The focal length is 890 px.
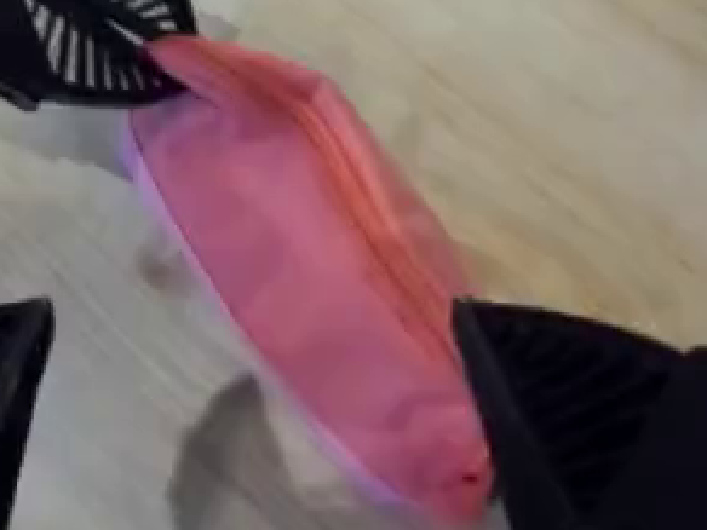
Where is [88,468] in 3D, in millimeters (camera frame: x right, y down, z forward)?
(-115, 88, 374)

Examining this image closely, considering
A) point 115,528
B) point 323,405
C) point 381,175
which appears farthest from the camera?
point 115,528

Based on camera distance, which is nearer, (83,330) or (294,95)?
(294,95)

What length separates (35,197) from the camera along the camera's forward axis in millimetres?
397

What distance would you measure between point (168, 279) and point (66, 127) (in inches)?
3.54

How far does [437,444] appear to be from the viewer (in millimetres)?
320

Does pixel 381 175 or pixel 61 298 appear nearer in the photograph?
pixel 381 175

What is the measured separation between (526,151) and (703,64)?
85mm

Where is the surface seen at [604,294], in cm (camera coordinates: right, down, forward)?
(10.3, 1.2, 38.7)

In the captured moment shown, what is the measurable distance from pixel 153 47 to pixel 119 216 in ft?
0.341

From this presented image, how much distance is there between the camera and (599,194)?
39.5cm

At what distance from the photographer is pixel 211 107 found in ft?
1.081

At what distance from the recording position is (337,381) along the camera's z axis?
0.329 m

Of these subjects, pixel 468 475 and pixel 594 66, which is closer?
pixel 468 475

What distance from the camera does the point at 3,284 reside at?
1.278 feet

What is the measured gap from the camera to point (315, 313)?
32.6cm

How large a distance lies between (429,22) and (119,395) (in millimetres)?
219

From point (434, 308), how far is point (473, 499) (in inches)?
3.09

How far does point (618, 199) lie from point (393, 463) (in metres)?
0.155

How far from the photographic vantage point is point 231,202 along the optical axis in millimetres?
338

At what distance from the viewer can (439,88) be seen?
1.329 feet

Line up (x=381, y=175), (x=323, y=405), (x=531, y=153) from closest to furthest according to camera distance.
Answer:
(x=381, y=175) → (x=323, y=405) → (x=531, y=153)

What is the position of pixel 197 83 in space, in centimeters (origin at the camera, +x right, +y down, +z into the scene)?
(-5.7, -6.6, 31.7)
